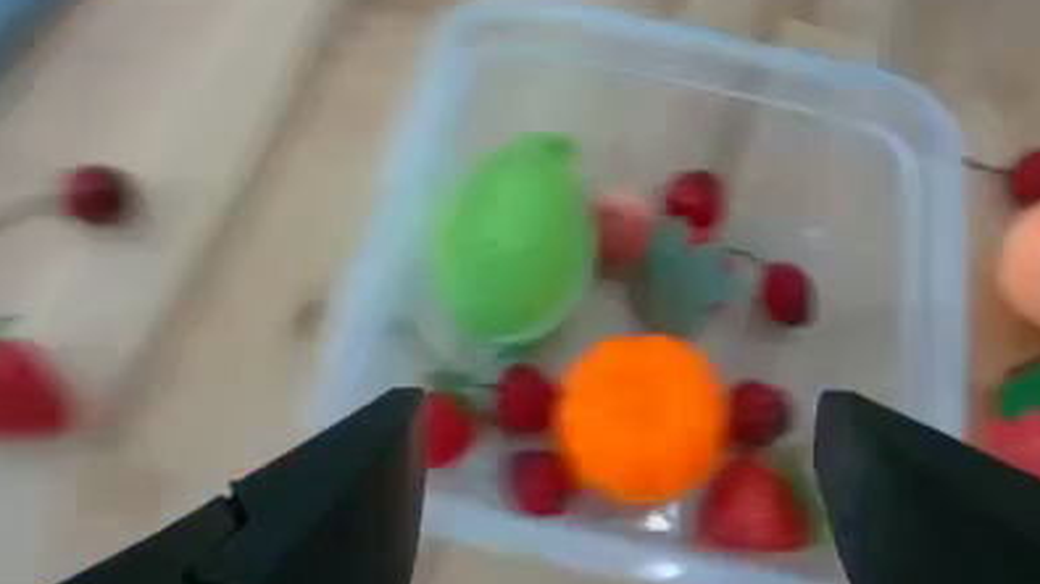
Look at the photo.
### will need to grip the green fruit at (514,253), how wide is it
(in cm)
roughly 5.3 centimeters

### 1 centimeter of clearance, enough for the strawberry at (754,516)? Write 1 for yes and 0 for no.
0

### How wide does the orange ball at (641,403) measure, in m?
Best guess: 0.050 meters.

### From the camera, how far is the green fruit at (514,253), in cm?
The depth is 26.2 centimeters.

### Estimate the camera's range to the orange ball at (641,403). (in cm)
25.3 centimeters or so.

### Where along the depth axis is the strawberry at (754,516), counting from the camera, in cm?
I'd estimate 25.3 centimeters.

